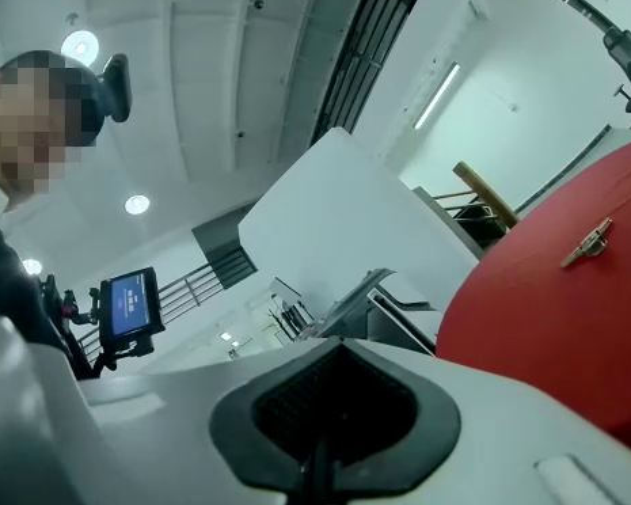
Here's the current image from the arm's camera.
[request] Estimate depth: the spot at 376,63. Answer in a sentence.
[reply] It's 229cm away.
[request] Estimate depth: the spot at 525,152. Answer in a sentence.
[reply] It's 208cm away.
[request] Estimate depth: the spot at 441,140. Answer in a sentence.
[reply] It's 310cm away.
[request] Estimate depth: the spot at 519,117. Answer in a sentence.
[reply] It's 189cm away.
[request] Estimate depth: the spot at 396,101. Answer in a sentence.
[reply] It's 244cm away.
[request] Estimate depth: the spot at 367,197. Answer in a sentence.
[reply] It's 144cm away.
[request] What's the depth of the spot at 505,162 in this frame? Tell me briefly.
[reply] Somewhere near 243cm.
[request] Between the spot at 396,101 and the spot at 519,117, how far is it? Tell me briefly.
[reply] Roughly 209cm in a straight line.
